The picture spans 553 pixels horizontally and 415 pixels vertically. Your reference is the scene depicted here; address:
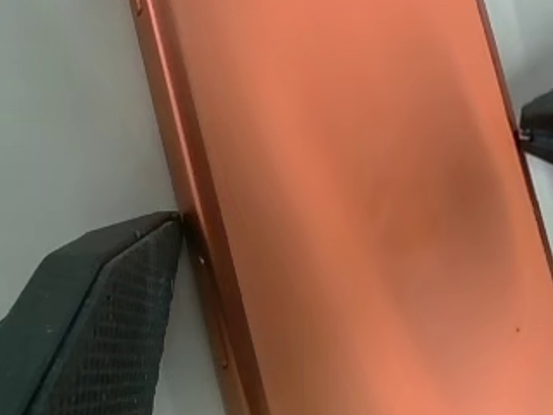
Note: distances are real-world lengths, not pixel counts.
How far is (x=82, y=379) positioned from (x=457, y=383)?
66mm

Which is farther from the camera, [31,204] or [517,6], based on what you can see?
[517,6]

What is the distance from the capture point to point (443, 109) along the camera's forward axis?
12.0 cm

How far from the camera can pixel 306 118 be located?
10.2cm

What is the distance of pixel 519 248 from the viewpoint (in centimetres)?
12.6

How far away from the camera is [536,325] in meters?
0.12

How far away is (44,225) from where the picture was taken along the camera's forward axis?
0.308 feet

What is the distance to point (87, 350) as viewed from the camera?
69mm

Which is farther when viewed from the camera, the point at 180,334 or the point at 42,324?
the point at 180,334

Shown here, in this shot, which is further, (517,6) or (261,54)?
(517,6)

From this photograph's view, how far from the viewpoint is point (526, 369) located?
0.396ft

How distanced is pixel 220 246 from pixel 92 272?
21 mm

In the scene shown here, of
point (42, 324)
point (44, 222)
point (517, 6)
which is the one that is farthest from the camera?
point (517, 6)

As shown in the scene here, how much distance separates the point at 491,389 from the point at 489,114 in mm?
51

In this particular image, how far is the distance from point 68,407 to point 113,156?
43 mm

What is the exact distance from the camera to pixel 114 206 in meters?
0.10

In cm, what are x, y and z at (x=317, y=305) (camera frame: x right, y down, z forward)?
(0.6, 1.4, 9.8)

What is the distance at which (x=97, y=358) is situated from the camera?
0.233 ft

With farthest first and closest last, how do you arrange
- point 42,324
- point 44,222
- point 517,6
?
point 517,6
point 44,222
point 42,324

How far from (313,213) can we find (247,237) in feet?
0.04

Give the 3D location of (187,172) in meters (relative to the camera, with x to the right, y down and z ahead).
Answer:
(-0.012, -0.005, 0.093)

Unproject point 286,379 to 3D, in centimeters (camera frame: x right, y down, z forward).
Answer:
(0.1, 2.3, 9.4)

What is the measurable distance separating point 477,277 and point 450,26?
0.05m
